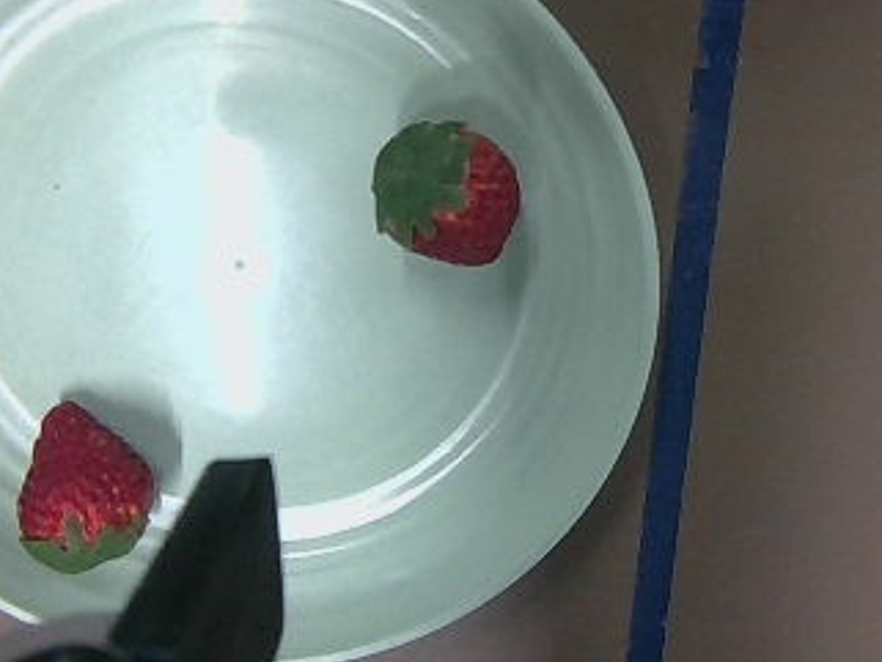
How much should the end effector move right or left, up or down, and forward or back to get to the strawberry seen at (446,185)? 4.0 centimeters left, 1.1 centimeters up and 12.0 centimeters forward
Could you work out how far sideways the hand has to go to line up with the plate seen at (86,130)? 12.6 centimeters left
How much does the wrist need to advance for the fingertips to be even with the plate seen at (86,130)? roughly 14.1 centimeters
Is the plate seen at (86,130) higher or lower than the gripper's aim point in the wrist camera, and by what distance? 2.0 centimeters up
